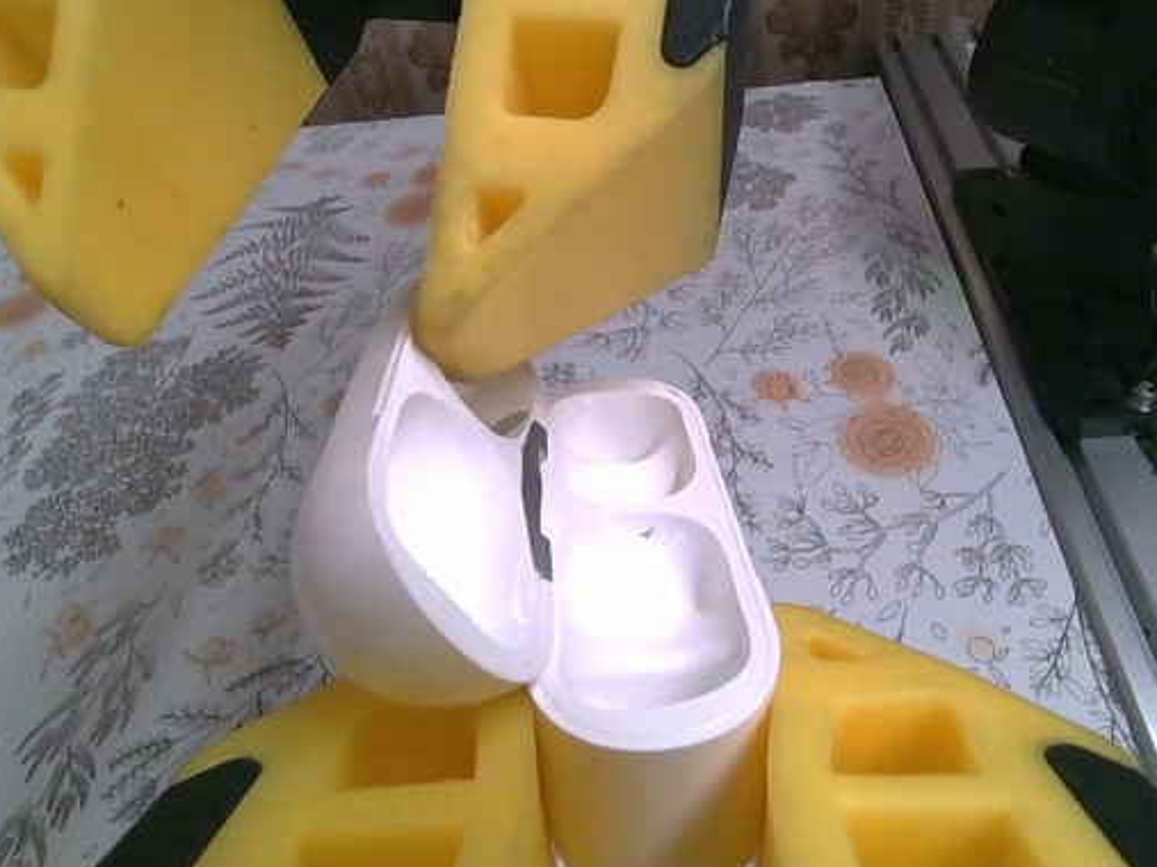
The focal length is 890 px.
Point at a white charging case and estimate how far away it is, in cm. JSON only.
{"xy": [473, 566], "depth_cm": 6.9}
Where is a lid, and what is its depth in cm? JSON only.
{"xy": [423, 555], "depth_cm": 6.5}
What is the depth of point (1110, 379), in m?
0.364
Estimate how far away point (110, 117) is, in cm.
9.2
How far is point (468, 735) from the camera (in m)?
0.068
